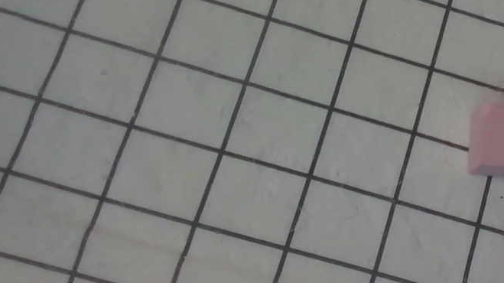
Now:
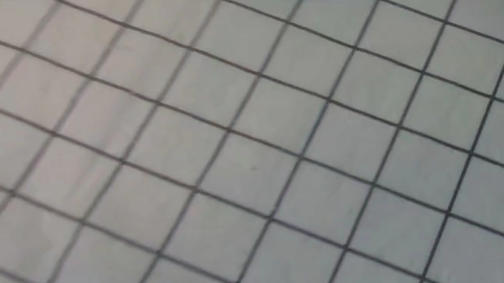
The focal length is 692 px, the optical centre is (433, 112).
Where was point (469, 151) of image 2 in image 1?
[348, 42]
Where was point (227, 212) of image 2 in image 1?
[77, 123]
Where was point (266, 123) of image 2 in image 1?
[112, 21]
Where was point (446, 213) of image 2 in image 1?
[329, 108]
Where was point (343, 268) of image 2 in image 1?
[221, 172]
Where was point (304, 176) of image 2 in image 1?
[163, 78]
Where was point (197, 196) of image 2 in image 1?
[42, 107]
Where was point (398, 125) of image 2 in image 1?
[267, 17]
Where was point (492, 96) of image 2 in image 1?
out of view
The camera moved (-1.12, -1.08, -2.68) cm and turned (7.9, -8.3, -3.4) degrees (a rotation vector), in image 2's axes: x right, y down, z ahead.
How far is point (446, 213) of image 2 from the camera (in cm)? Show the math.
Same point in image 1: (329, 108)
Lens distortion: small
Without the rotation = (329, 108) rotated by (-7.9, 8.3, 3.4) degrees = (427, 200)
Disparity in x = 427 - 446 = -19 px
Pixels from centre = 427 - 433 = -6 px
Depth = (focal length * move right - pixels from centre * move ahead) / disparity = (692 * (-1.12) - (-6) * (-2.68)) / (-19) = (-775.04 - 16.08) / (-19) = -791.12 / (-19) = 41.6 cm
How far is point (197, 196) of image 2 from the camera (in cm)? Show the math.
Same point in image 1: (42, 107)
Lens distortion: small
Without the rotation = (42, 107) rotated by (-7.9, 8.3, 3.4) degrees = (161, 181)
Disparity in x = 161 - 197 = -36 px
Pixels from centre = 161 - 433 = -272 px
Depth = (focal length * move right - pixels from centre * move ahead) / disparity = (692 * (-1.12) - (-272) * (-2.68)) / (-36) = (-775.04 - 728.96) / (-36) = -1504 / (-36) = 41.8 cm
